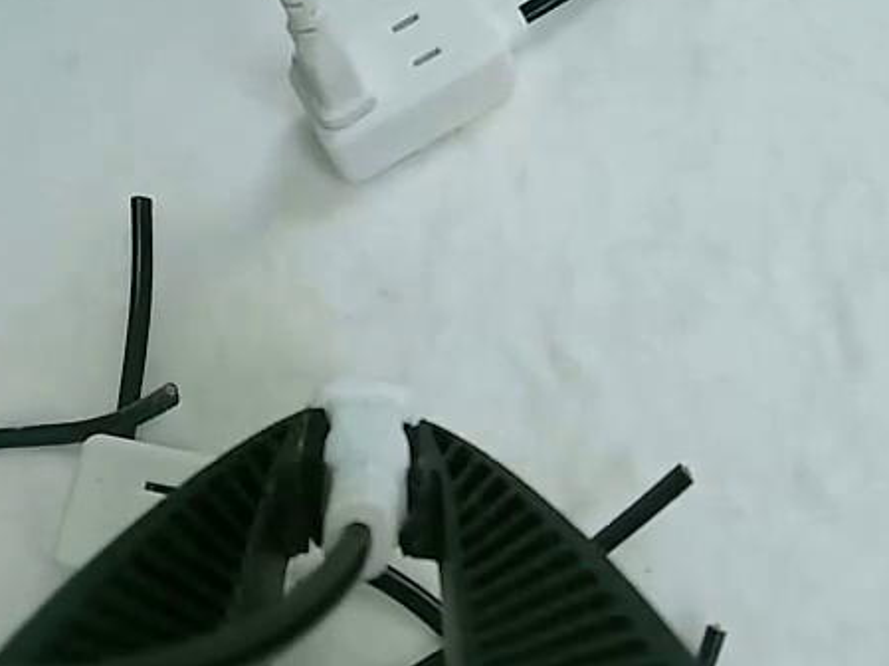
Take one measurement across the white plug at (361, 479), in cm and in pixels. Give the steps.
Real size ≈ 1.1 cm
Edge pixels: (328, 479), (407, 480)
Apparent size = √((407 - 328)² + (480 - 479)²) = 79 px
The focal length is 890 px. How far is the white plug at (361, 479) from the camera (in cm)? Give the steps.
Depth = focal length · real size / apparent size = 890 · 1.1 / 79 = 12.4 cm
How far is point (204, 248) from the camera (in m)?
0.227
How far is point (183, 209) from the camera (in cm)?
23.3
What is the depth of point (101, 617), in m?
0.092
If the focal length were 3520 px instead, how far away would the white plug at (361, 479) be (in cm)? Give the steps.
Depth = focal length · real size / apparent size = 3520 · 1.1 / 79 = 49.0 cm
